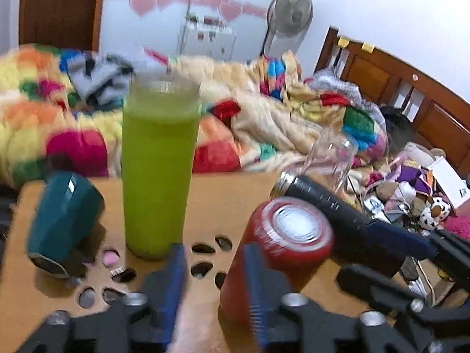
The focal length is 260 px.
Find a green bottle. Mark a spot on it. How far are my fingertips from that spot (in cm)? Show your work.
Where the fingertips would meet: at (217, 253), depth ≈ 13.1 cm
Green bottle: at (161, 107), depth ≈ 17.2 cm
Ahead = object depth − fingertip depth = 17.2 − 13.1 = 4.1 cm
Right of the fingertips ≈ -3.9 cm
Down from the fingertips ≈ -8.9 cm
Total distance = √(ahead² + right² + down²) = √(4.1² + (-3.9)² + (-8.9)²) = 10.5 cm
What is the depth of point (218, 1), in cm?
179.6
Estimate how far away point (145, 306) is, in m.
0.079
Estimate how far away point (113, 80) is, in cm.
67.3
